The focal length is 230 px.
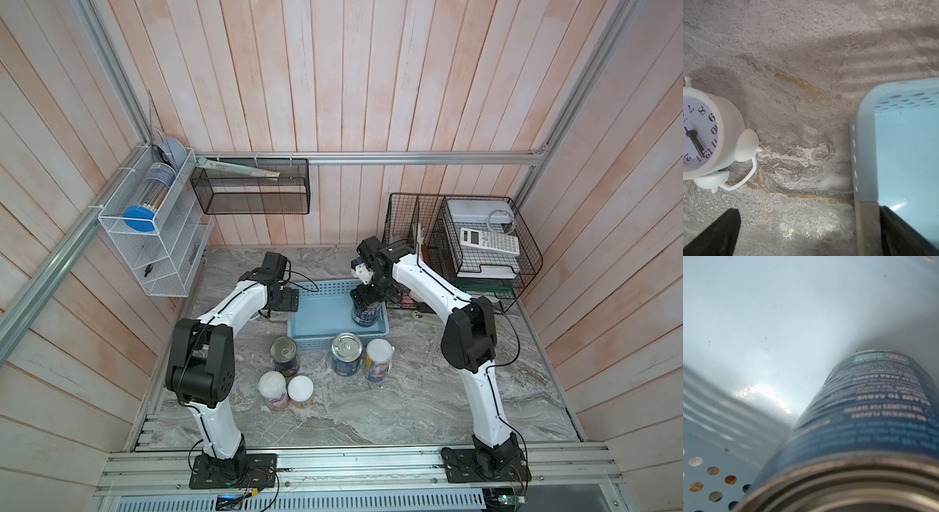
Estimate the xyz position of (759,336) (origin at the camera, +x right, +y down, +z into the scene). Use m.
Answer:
(-0.035, -0.033, 0.189)

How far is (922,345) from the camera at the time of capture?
14.8 cm

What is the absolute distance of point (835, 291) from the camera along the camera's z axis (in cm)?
16.0

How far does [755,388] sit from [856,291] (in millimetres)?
106

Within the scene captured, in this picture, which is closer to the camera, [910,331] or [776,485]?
[776,485]

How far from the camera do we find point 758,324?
0.613ft

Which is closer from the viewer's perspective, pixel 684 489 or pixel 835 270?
pixel 835 270

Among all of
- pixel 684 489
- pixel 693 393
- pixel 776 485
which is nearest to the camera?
pixel 776 485

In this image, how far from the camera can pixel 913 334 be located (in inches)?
5.82

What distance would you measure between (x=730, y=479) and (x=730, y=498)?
0.015m

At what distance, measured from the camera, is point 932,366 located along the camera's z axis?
0.148 meters

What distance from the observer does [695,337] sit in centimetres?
20.7

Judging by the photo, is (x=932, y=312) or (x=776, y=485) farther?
(x=932, y=312)

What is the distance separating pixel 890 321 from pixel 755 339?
10.1 centimetres

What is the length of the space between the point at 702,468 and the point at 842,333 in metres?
0.139

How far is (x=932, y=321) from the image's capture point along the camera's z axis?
0.463 feet

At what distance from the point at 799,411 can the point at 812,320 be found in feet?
0.222

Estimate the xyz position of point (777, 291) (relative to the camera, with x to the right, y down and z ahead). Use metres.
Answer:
(-0.021, -0.061, 0.175)

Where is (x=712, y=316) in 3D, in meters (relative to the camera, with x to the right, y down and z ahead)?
(-0.068, -0.047, 0.197)

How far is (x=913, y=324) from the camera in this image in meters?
0.146

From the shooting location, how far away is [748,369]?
0.655 feet

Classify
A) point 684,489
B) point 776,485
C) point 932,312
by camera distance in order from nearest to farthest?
point 776,485 → point 932,312 → point 684,489
